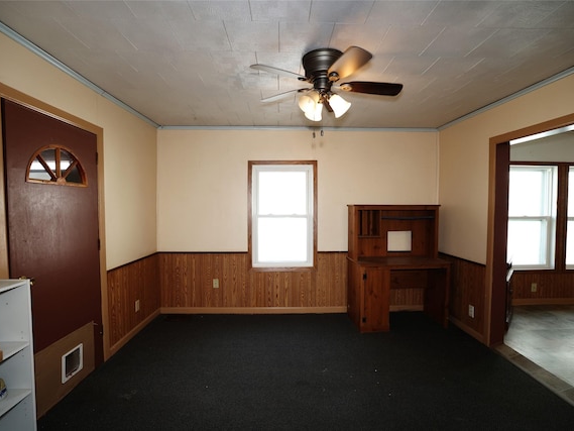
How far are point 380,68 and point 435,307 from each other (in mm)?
3030

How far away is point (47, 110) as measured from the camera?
2002mm

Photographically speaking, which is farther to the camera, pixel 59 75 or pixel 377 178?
pixel 377 178

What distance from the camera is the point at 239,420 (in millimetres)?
1961

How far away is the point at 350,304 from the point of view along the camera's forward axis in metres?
3.74

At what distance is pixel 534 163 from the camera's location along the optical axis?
13.8ft

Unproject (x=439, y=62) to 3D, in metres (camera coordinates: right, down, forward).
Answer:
(1.16, -1.16, 2.11)

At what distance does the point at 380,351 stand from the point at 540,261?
332 centimetres

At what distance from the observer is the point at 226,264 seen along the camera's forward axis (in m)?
3.86

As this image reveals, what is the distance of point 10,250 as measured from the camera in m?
1.73

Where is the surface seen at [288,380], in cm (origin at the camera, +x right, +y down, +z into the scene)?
(1, 144, 242)

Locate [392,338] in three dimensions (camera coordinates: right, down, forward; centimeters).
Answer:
(121, 140, 317)

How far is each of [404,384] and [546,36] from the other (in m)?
2.71

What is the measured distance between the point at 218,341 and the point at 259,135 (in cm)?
266

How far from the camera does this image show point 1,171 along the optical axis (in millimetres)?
1671

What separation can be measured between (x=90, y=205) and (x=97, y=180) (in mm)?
254

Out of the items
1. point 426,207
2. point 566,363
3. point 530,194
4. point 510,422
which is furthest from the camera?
point 530,194

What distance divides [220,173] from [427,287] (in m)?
3.25

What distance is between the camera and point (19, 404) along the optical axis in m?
1.56

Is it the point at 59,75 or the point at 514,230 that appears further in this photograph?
the point at 514,230

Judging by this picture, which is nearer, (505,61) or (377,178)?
(505,61)

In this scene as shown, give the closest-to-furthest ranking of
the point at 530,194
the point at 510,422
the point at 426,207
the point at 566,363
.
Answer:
the point at 510,422 → the point at 566,363 → the point at 426,207 → the point at 530,194

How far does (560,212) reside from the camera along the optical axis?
4216 millimetres
